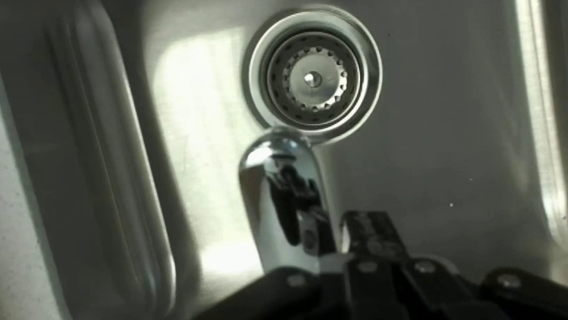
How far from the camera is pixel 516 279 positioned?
120 mm

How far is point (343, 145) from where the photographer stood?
0.463 m

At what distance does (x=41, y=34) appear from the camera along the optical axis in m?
0.397

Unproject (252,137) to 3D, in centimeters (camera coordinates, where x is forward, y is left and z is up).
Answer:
(46.7, 2.9, 2.0)

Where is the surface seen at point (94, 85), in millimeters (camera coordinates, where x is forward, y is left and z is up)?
(437, 163, 64)

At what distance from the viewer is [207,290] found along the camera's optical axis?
47.0cm

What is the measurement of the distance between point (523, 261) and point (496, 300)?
0.358m

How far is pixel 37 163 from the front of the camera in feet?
1.153

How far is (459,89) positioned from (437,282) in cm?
34.8

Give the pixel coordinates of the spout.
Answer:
(279, 207)

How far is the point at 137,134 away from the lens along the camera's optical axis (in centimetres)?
45.7

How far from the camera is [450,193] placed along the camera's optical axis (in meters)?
0.454

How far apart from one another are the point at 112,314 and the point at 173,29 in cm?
24.5

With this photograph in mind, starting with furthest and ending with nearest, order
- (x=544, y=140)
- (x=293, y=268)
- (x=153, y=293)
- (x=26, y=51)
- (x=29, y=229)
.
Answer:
1. (x=153, y=293)
2. (x=544, y=140)
3. (x=26, y=51)
4. (x=29, y=229)
5. (x=293, y=268)

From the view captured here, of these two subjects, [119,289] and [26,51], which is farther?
[119,289]

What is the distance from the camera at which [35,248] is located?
0.332 m

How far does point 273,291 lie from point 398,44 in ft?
1.198

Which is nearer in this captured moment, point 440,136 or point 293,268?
point 293,268
